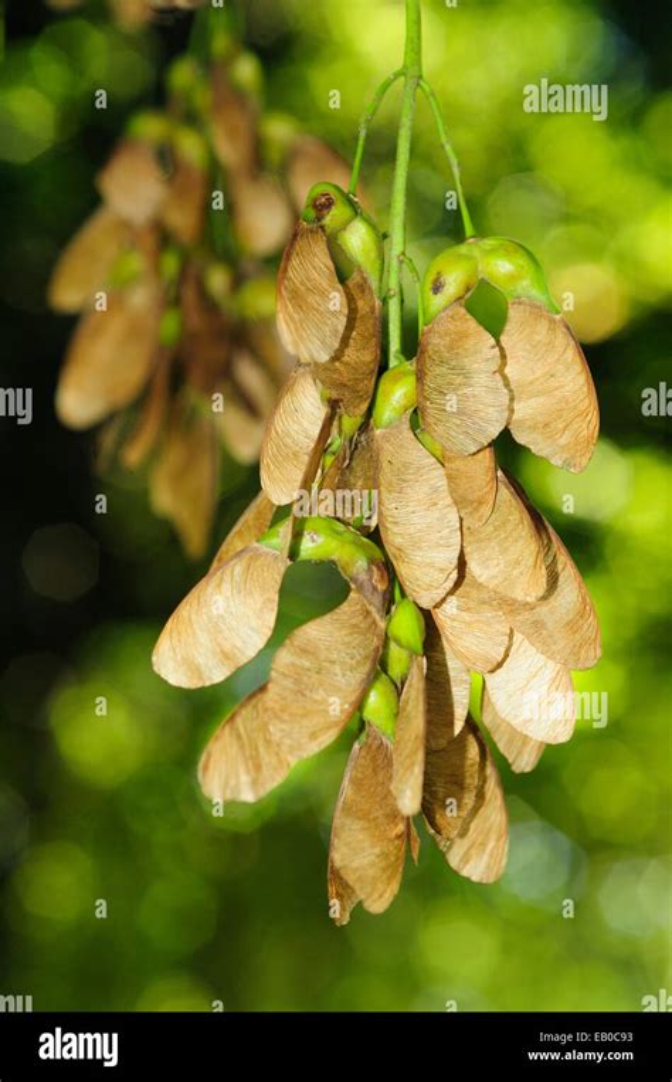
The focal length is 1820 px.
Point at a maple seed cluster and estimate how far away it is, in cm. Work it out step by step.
Position in the image: (404, 563)
Edges: (376, 909), (438, 257)
Apparent span = √((438 - 376)² + (909 - 257)²) = 655 px
True span ≈ 9.9 cm
Distance from the camera = focal length × true span / apparent span = 1820 × 9.9 / 655 = 27.5 cm
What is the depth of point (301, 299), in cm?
27.5
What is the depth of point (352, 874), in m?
0.27
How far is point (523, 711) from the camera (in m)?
0.29
